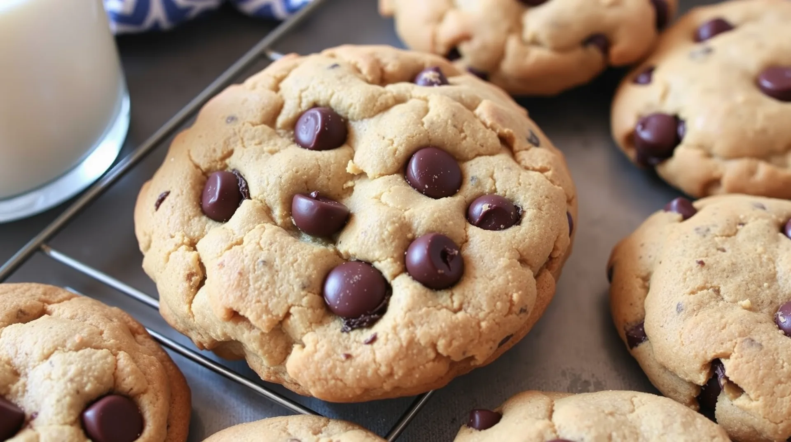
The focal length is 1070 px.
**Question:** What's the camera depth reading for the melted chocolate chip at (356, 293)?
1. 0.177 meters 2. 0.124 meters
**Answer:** 1

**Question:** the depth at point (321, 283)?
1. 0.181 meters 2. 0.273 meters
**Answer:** 1

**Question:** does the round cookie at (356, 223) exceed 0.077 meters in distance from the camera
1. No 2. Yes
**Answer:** 2

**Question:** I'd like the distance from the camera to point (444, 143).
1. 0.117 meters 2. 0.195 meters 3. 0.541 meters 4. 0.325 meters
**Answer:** 2

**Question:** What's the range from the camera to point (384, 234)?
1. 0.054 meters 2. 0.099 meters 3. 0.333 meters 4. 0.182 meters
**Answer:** 4

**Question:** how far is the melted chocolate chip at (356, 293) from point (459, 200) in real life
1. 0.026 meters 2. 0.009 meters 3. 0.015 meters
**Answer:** 1

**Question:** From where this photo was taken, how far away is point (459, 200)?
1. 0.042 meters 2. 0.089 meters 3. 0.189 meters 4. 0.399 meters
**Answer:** 3

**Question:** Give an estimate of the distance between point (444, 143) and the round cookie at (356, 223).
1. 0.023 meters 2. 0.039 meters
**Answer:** 1

